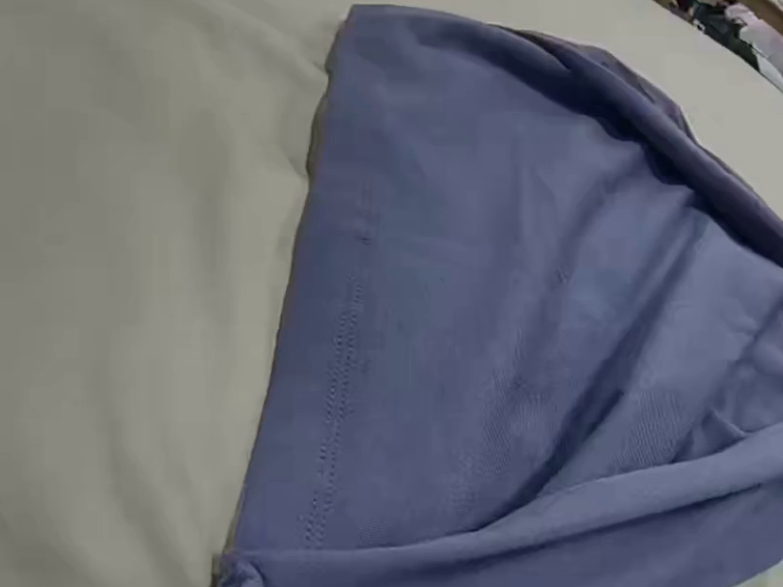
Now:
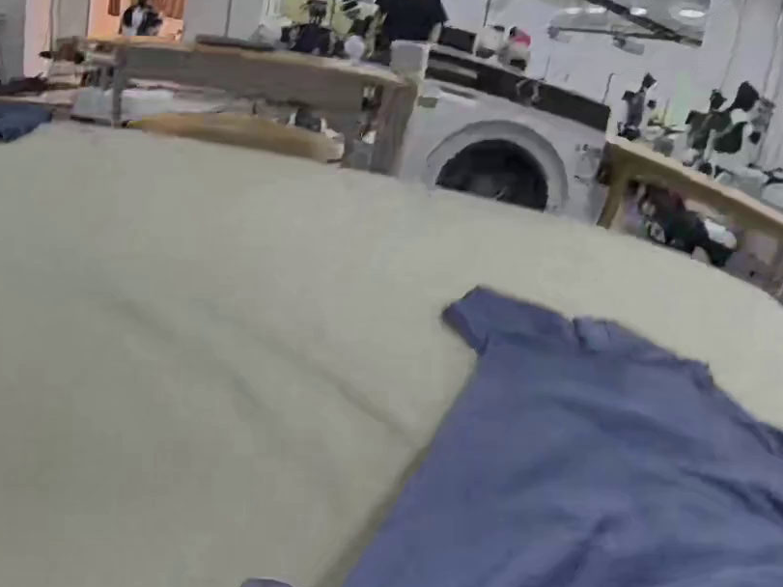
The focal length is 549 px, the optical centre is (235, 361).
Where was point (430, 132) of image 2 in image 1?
out of view
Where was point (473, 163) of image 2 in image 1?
out of view
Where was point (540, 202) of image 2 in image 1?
out of view
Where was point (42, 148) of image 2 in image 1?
out of view
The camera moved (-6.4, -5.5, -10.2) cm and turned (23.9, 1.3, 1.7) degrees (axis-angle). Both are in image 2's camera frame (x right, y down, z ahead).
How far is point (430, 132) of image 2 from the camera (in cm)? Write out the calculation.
Same point in image 1: out of view, so can't triangulate
Estimated depth ≈ 132.8 cm
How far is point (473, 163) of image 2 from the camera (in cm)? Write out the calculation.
Same point in image 1: out of view, so can't triangulate
Estimated depth ≈ 137.1 cm
